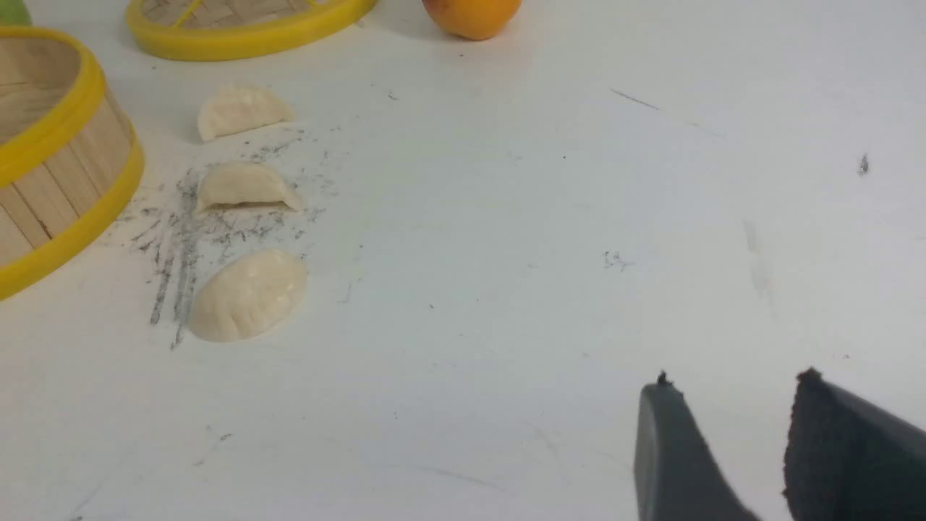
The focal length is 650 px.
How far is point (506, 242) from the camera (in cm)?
29.9
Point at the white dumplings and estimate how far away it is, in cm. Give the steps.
Location: (247, 293)
Endpoints: (195, 334), (301, 260)
Apparent span = sqrt((301 - 195)^2 + (334 - 260)^2) = 129 px
Real span ≈ 5.6 cm
Distance = focal length * real span / apparent span = 650 * 5.6 / 129 = 28.2 cm
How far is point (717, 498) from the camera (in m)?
0.081
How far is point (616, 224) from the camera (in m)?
0.300
